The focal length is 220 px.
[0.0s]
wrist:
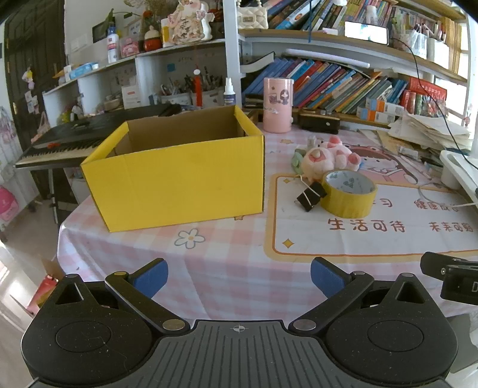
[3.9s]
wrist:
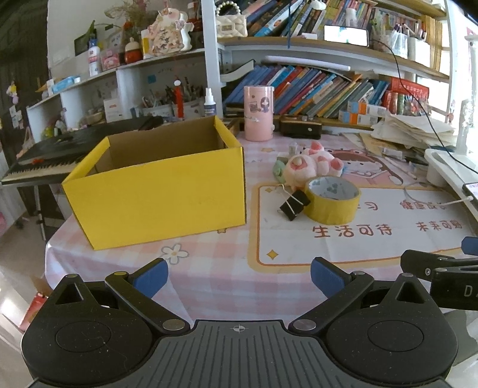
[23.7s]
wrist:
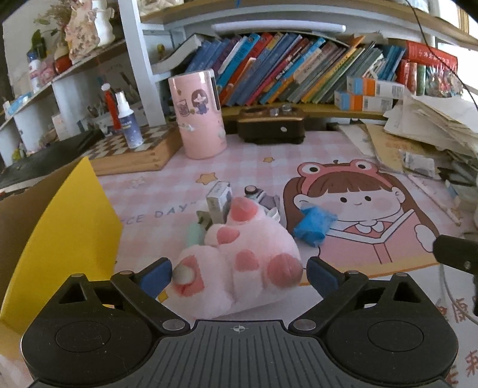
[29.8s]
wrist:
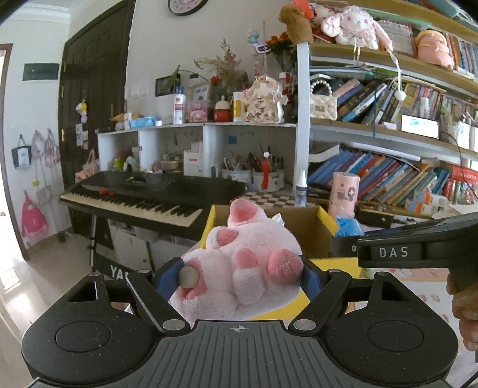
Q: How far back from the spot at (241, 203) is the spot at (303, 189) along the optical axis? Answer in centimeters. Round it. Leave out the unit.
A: 48
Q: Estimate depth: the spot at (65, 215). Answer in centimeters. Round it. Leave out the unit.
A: 193
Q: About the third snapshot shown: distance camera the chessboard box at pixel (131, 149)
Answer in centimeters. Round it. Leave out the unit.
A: 40
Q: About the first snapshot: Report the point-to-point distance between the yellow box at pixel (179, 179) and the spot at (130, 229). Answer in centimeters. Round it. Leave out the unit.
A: 11
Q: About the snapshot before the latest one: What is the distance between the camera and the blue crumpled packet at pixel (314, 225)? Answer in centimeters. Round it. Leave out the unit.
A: 22
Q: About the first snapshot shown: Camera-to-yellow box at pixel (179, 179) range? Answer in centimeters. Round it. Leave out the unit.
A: 27
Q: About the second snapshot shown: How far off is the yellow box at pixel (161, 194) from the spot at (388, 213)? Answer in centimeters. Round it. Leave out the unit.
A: 36
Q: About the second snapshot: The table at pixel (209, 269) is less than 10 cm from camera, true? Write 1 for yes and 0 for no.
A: 0
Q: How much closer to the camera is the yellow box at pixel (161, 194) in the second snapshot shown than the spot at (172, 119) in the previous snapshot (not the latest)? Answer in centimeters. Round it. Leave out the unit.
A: 25
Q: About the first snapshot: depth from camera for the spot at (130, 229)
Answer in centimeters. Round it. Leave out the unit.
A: 30
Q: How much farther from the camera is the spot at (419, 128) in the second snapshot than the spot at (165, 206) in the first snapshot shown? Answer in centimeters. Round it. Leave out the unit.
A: 19
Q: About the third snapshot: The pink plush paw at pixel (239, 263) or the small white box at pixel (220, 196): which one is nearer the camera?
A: pink plush paw
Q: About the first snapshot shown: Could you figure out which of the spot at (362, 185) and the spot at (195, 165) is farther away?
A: spot at (362, 185)
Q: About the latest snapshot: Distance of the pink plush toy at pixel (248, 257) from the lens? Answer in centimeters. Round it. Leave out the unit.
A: 13
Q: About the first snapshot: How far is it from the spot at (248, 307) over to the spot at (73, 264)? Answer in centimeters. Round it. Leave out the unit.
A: 37
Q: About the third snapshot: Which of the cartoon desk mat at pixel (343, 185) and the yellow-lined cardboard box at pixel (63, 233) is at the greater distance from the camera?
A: cartoon desk mat
